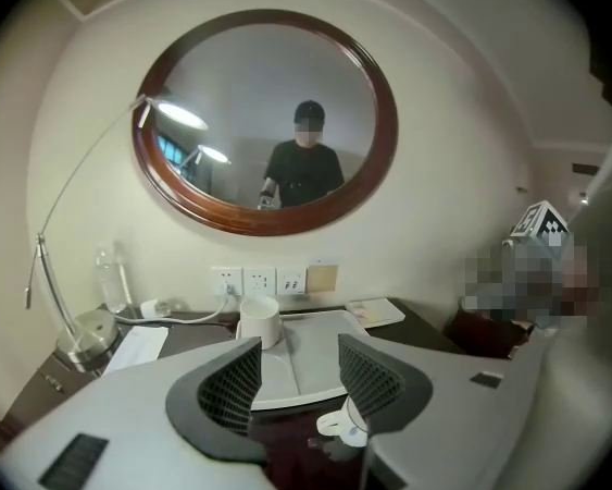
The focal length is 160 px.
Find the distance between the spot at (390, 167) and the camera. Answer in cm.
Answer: 49.7cm
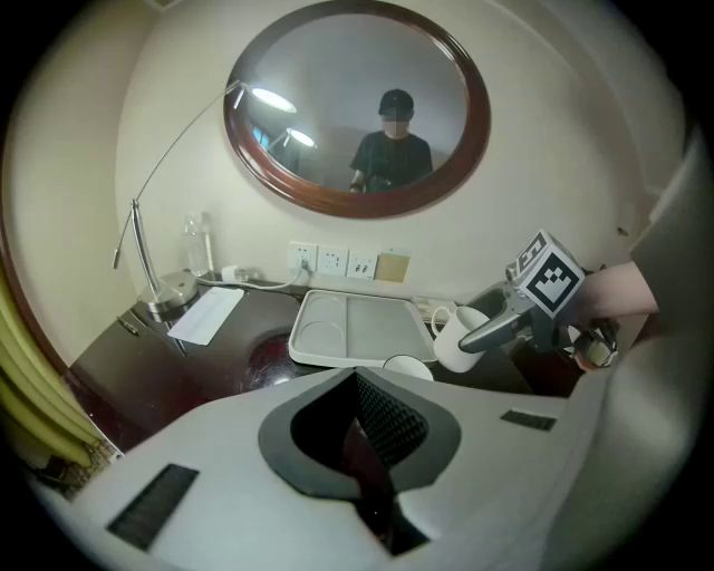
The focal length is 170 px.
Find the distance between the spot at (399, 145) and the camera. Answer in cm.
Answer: 37.7cm
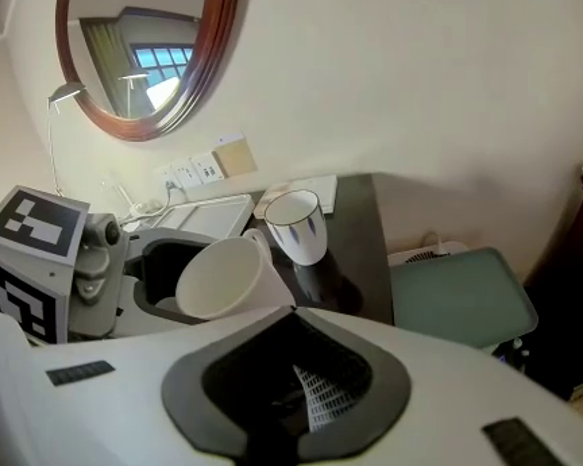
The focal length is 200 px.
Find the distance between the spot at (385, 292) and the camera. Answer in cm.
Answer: 24.0cm
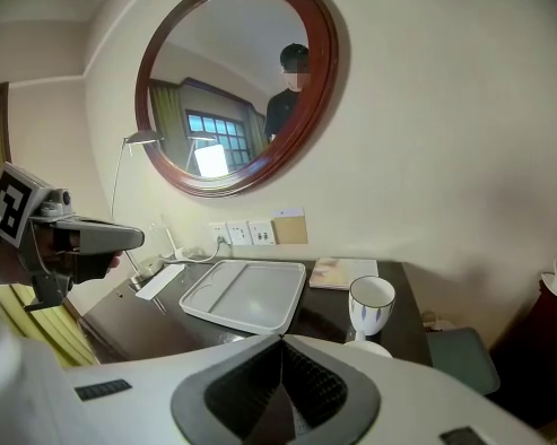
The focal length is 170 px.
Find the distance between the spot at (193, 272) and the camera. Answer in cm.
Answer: 59.1cm
